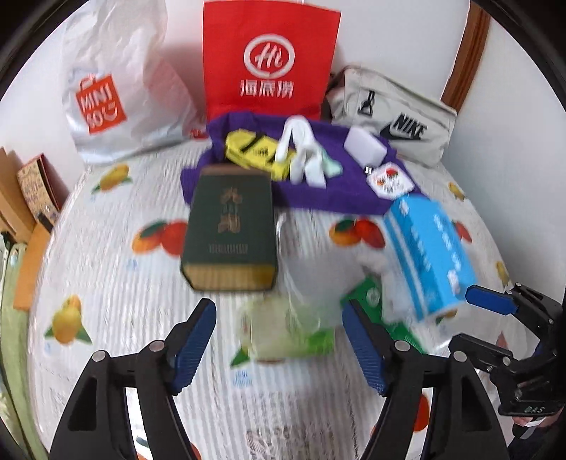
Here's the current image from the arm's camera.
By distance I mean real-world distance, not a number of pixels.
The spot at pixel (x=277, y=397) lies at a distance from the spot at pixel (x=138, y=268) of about 19.8cm.
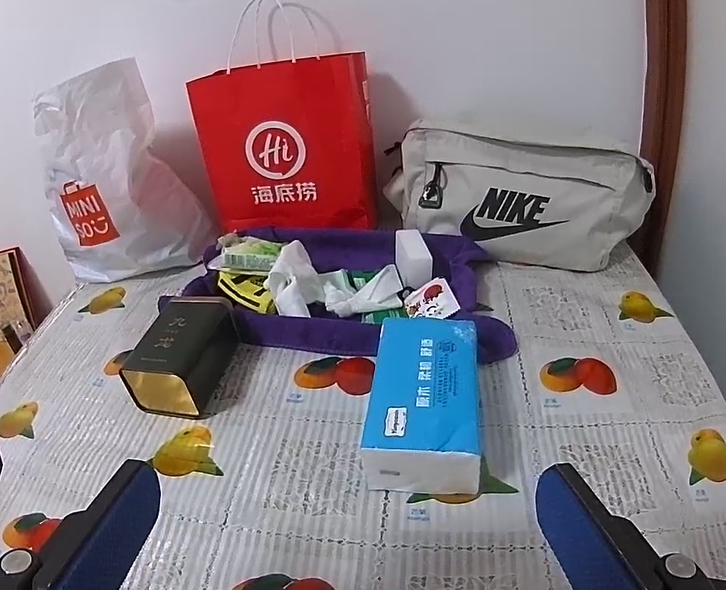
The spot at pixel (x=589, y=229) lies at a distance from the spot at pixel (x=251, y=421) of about 47.8cm.
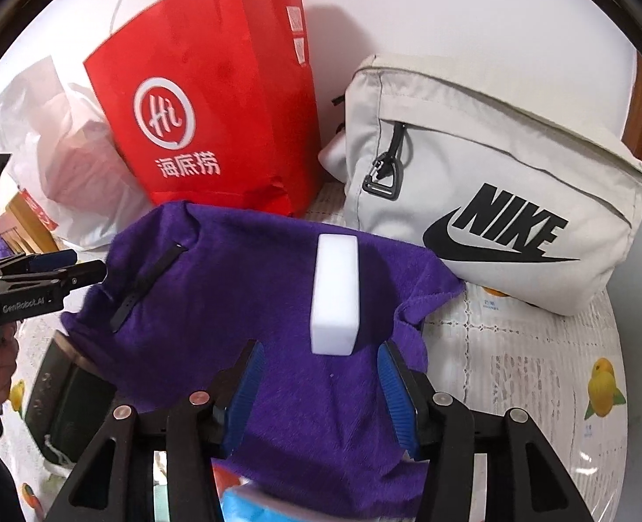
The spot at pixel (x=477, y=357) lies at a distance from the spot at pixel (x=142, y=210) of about 45.4cm.
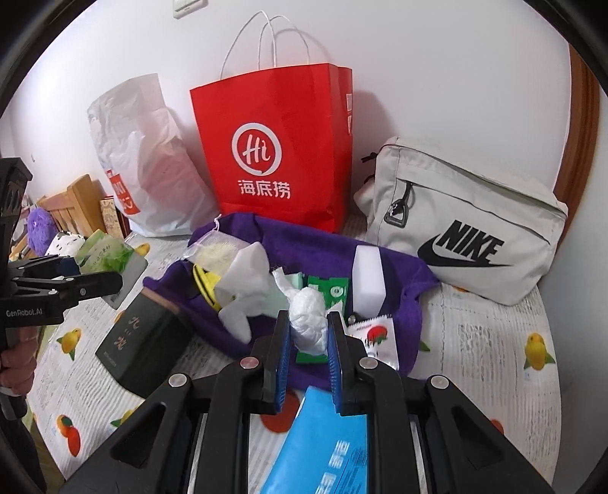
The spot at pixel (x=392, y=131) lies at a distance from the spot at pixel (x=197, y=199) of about 38.0cm.
